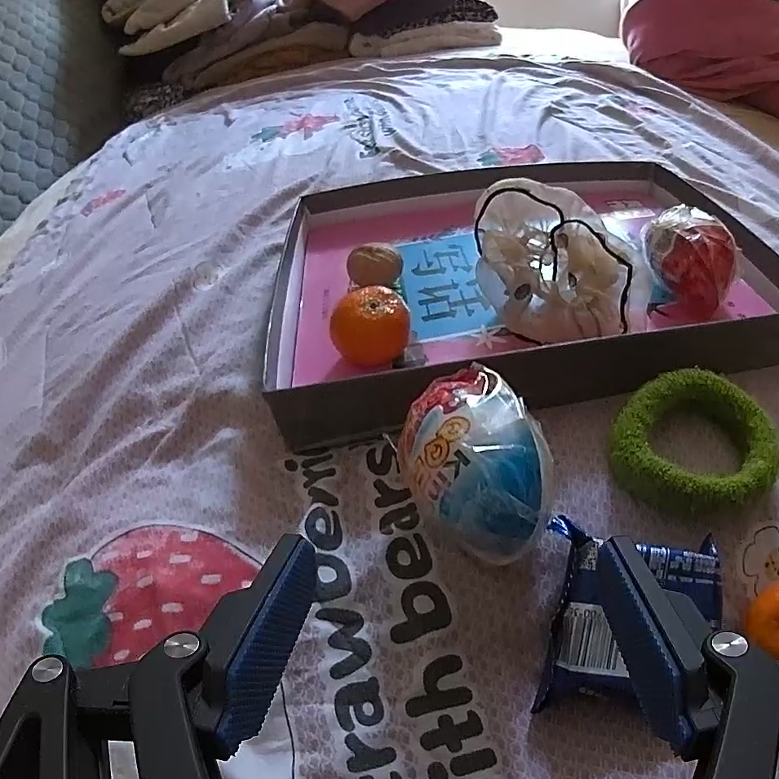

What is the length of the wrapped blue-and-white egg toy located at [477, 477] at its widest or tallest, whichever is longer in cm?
My estimate is 6.3 cm.
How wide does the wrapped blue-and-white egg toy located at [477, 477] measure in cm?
4.5 cm, roughly.
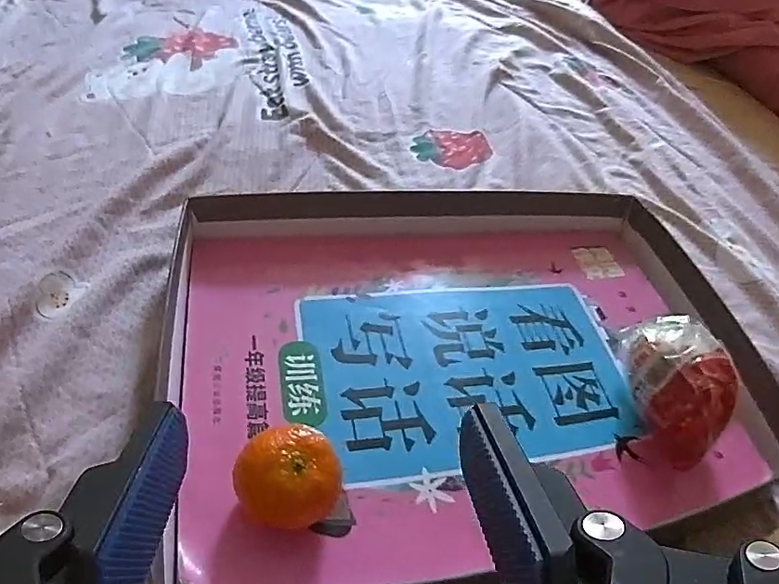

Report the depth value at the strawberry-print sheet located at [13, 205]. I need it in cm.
I'd say 34.1 cm.
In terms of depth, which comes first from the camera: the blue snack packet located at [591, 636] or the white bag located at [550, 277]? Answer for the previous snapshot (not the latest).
The blue snack packet, it seems.
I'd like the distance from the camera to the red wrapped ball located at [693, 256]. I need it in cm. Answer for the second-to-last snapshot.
About 24.6 cm from the camera.
